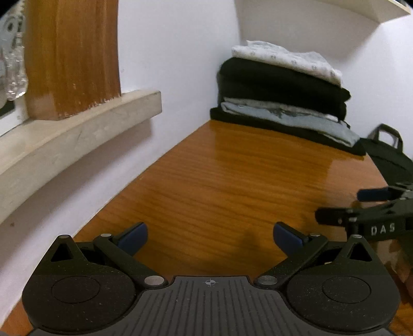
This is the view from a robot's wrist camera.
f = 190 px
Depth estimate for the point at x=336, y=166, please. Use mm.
301 millimetres
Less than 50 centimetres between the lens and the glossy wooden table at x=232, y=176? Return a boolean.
true
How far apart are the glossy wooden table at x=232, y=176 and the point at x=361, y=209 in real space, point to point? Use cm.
17.6 centimetres
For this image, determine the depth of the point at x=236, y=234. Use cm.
18.4 centimetres
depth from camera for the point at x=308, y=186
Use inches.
9.9 inches
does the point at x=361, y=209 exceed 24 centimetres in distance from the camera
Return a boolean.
false
